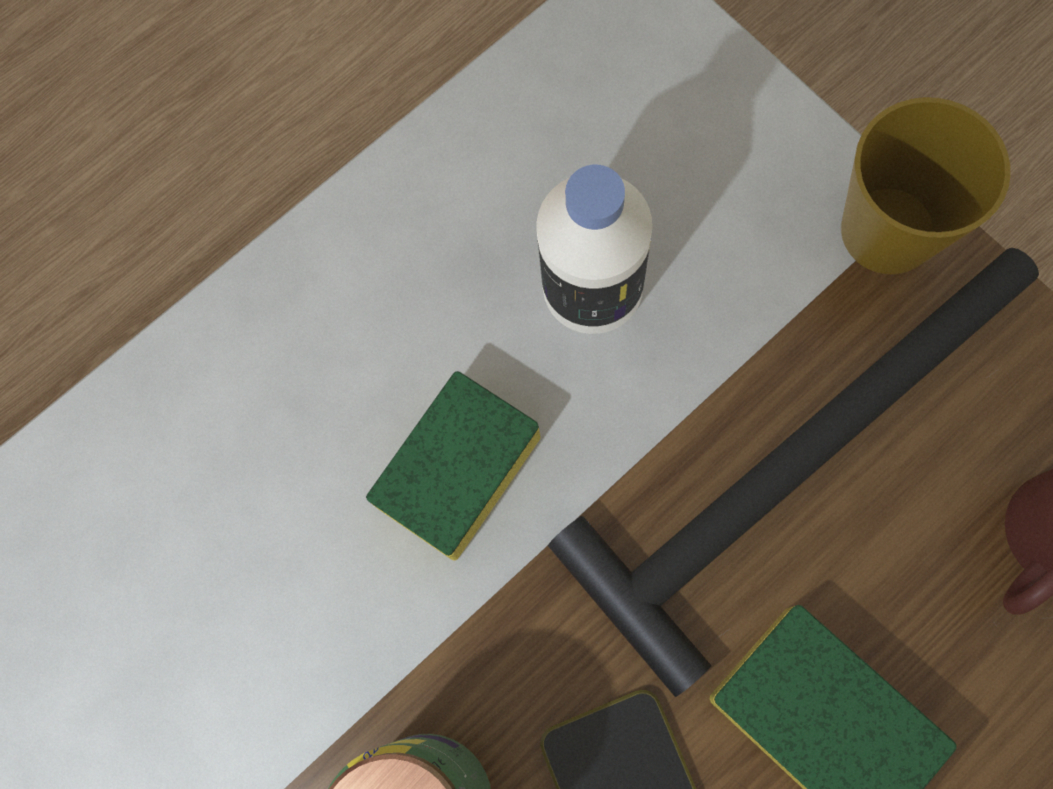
<question>gripper aperture needed for the sponge located at x=454, y=465 (metres)?</question>
<answer>The width across the sponge located at x=454, y=465 works out to 0.063 m.</answer>
<question>Depth to the bottle, please. Give it in metres.</question>
<answer>Relative to the camera, the bottle sits at a depth of 0.573 m.</answer>
<question>Longest side of the sponge located at x=454, y=465 — how long (metres)?</question>
<answer>The longest visible dimension of the sponge located at x=454, y=465 is 0.092 m.</answer>
<question>Where along the depth axis is the sponge located at x=454, y=465, counting from the camera (metres)?</question>
<answer>The picture puts the sponge located at x=454, y=465 at a depth of 0.627 m.</answer>
